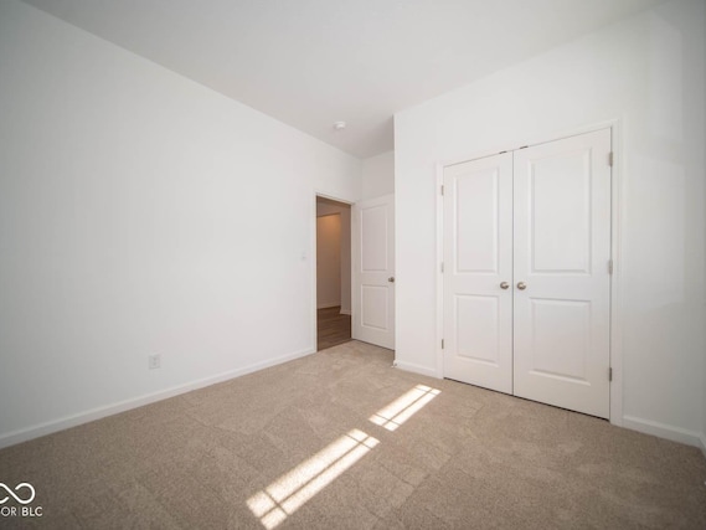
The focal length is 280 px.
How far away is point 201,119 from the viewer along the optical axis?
265 cm

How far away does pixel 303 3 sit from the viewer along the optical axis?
5.82 feet

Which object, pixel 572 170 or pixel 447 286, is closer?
pixel 572 170

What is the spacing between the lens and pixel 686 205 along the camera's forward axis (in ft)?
5.31

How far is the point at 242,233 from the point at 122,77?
1.49 m

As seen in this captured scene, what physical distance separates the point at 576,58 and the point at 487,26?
2.38ft

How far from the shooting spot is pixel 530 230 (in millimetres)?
2184

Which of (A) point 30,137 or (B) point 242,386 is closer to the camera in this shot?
(A) point 30,137

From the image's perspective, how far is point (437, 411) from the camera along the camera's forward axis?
2.09 meters

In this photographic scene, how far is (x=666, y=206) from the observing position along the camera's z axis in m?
1.68

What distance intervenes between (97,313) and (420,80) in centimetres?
321

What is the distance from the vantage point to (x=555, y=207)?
208 centimetres

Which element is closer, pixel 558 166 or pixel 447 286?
pixel 558 166

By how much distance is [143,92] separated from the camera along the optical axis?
232 centimetres

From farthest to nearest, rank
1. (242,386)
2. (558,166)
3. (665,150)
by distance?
1. (242,386)
2. (558,166)
3. (665,150)

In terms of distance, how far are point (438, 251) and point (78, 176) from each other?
2.89m

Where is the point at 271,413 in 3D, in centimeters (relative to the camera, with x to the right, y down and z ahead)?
(-61, 112, 211)

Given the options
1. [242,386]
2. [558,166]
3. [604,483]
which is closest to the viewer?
[604,483]

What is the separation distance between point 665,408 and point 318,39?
11.2ft

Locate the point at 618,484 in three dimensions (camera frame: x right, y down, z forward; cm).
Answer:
(133, 109, 133)

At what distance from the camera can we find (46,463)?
1.63m

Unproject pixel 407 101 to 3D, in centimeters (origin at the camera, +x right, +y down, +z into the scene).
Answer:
(56, -166, 279)

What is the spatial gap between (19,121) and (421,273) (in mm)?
3158
